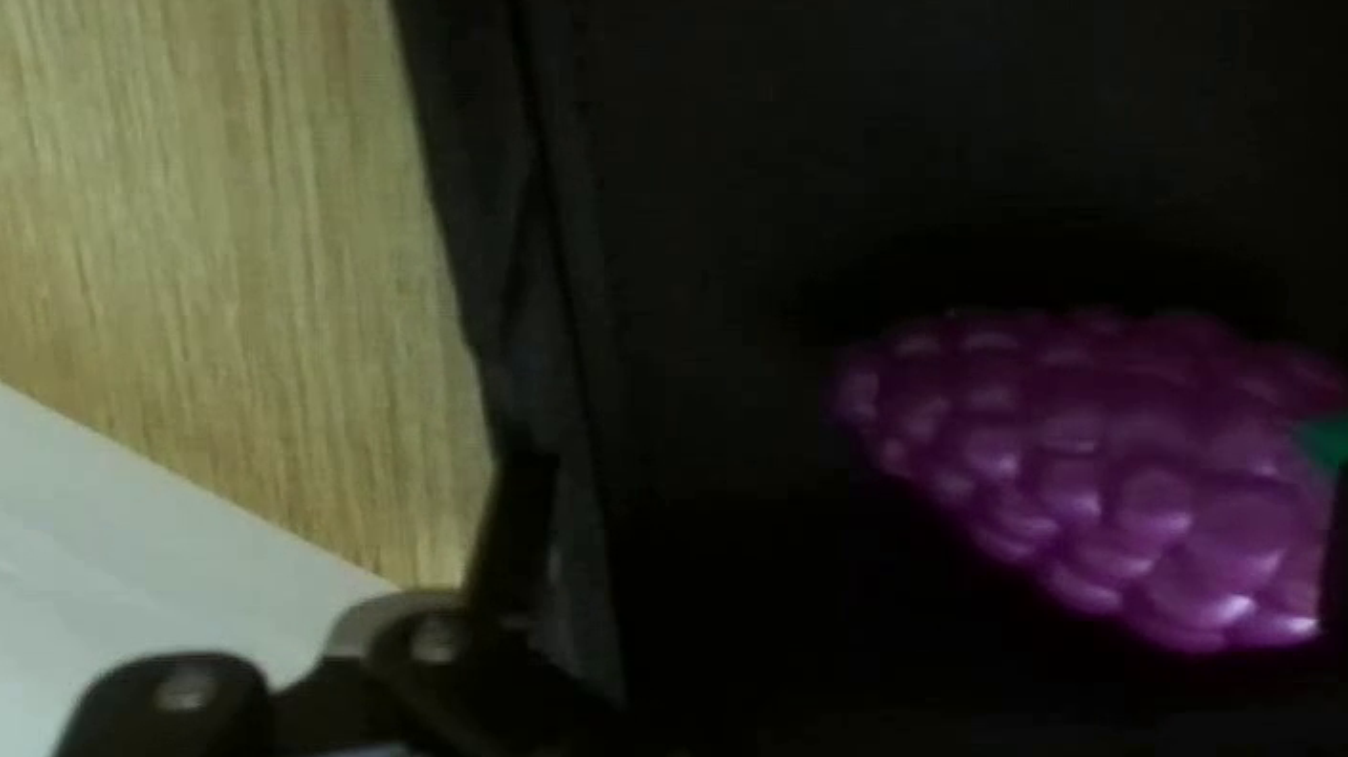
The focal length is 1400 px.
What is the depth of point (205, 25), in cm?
20.0
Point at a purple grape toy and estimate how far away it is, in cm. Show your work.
Pixel: (1098, 484)
Edges: (1051, 604), (1124, 314)
Apparent span = √((1124 - 1051)² + (604 - 314)²) = 299 px
True span ≈ 4.2 cm
Depth = focal length × true span / apparent span = 1400 × 4.2 / 299 = 19.7 cm
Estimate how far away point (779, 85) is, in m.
0.206
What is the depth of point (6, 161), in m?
0.207
